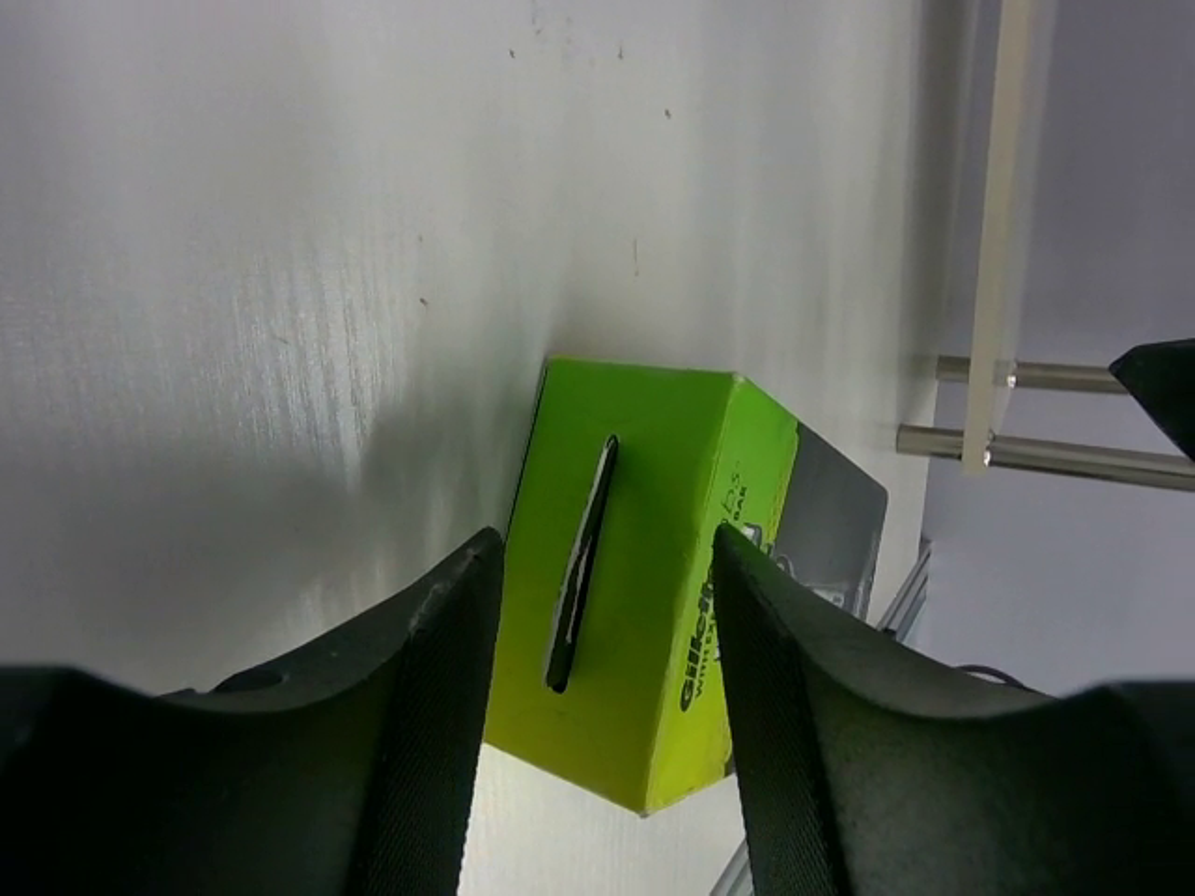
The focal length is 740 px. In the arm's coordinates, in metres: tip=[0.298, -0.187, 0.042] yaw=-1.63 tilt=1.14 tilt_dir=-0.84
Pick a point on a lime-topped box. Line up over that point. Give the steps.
Lime-topped box: at (645, 456)
Where the gripper would land: (580, 538)
Error right in the picture ~ 0.022 m
Error up in the picture ~ 0.014 m
Picture right, in the arm's axes = (cos(yaw), sin(yaw)) = (cos(-1.63), sin(-1.63)) = (-0.059, -0.998)
Picture up, in the arm's axes = (-sin(yaw), cos(yaw)) = (0.998, -0.059)
Move = error right * picture right + error up * picture up = 0.022 * (-0.059, -0.998) + 0.014 * (0.998, -0.059) = (0.013, -0.023) m
Goal = tip + move = (0.298, -0.187) + (0.013, -0.023) = (0.311, -0.210) m
Length of the move = sqrt(0.013**2 + (-0.023)**2) = 0.026 m
Already lined up (within 0.02 m)? 0.026 >= 0.02, so no
